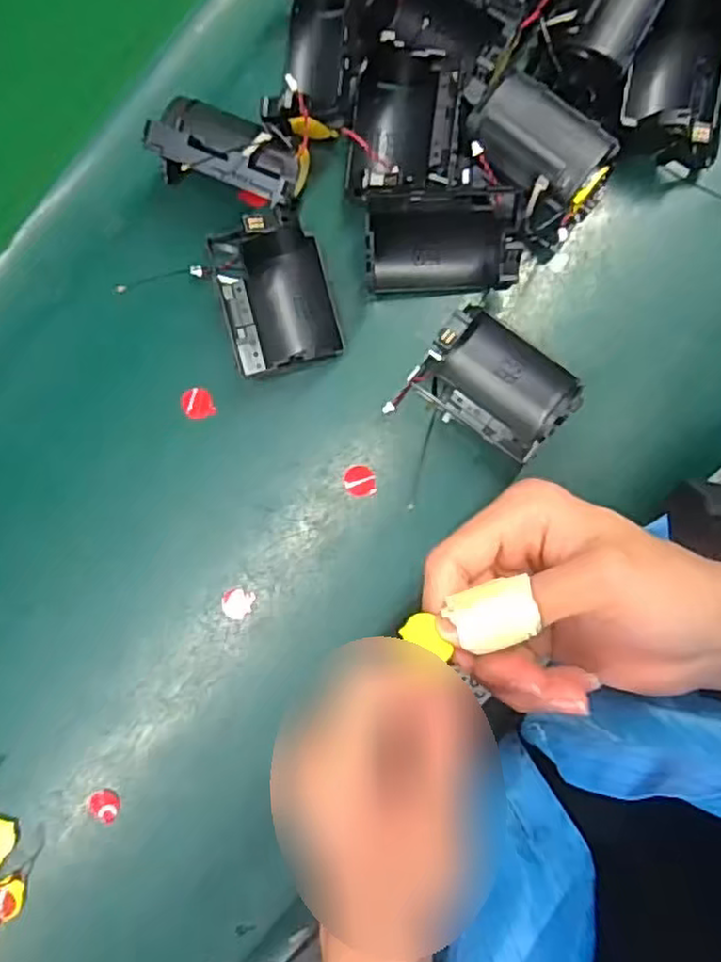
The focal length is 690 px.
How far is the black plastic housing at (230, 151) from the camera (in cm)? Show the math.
Endpoints: (143, 132), (298, 167)
Physical size ≈ 7.7 cm
Size in pixels = √((298 - 143)² + (167 - 132)²) = 159 px
Distance = focal length · physical size / size in pixels = 690 · 7.7 / 159 = 33.4 cm
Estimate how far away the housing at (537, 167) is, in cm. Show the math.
Endpoints: (470, 114), (591, 206)
Physical size ≈ 7.3 cm
Size in pixels = √((591 - 470)² + (206 - 114)²) = 152 px
Distance = focal length · physical size / size in pixels = 690 · 7.3 / 152 = 33.1 cm
